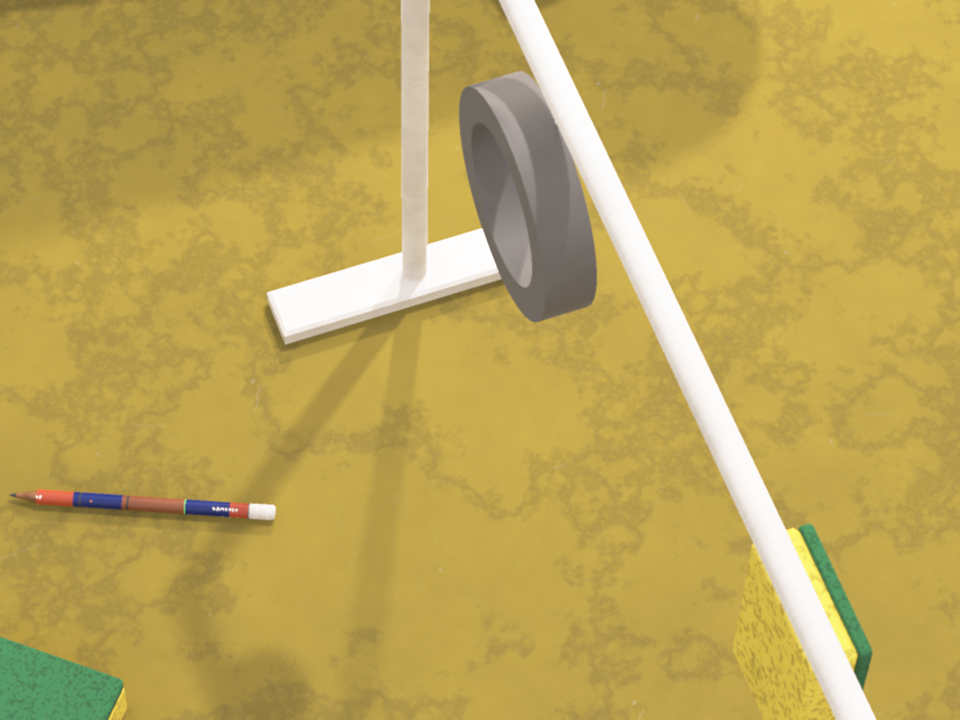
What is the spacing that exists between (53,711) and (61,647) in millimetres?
59

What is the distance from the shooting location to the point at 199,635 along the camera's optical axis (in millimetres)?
1770

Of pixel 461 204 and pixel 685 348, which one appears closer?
pixel 685 348

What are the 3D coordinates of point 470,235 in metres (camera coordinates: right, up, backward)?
(-0.005, 0.069, -1.889)

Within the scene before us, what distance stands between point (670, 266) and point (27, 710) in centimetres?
44.1

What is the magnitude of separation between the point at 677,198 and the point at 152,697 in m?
0.418

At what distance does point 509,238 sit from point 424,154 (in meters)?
0.236

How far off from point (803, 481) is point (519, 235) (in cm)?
33.9

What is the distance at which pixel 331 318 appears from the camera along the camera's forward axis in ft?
6.101

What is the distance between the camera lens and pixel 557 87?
1.445 metres

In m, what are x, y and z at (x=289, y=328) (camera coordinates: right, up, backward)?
(-0.103, 0.017, -1.855)

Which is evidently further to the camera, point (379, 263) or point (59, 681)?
point (379, 263)

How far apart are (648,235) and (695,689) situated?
28.0 cm

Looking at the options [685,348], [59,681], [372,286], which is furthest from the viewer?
[372,286]

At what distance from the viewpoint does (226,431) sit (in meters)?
1.834

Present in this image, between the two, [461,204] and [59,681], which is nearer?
[59,681]

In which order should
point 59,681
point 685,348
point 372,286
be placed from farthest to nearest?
1. point 372,286
2. point 59,681
3. point 685,348

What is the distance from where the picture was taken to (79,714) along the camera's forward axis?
1.712 meters

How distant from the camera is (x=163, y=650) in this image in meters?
1.765

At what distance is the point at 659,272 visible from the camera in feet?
4.587

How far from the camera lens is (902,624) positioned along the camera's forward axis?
1781mm

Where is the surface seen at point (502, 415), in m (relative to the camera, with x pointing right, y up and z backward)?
(0.012, -0.030, -1.843)

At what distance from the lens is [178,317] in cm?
187.2
